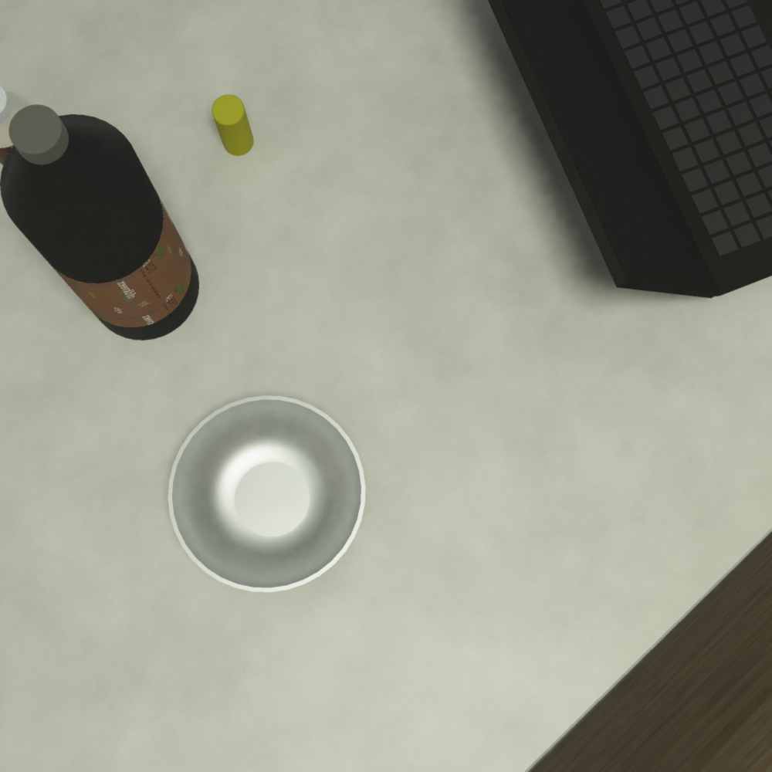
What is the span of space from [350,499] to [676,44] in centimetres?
45.6

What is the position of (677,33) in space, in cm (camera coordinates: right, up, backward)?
(23.7, 28.7, -107.2)

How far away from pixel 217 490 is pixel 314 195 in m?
0.250

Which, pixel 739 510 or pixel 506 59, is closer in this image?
pixel 739 510

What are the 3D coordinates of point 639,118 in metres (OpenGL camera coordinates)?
(0.204, 0.215, -1.058)

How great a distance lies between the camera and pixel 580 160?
2.929 ft

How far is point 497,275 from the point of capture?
1.044 meters

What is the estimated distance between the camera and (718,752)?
1054mm

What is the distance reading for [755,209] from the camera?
40.88 inches

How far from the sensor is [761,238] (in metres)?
1.034

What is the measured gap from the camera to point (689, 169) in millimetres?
1048

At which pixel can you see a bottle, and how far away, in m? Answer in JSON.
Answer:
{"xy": [98, 221], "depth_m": 0.803}

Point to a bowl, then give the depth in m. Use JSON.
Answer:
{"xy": [266, 493], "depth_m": 1.007}

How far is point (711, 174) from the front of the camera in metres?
1.045

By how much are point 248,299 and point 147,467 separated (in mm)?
154

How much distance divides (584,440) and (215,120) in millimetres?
376

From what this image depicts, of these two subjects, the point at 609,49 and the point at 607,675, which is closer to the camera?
the point at 607,675

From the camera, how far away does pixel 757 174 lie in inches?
41.16
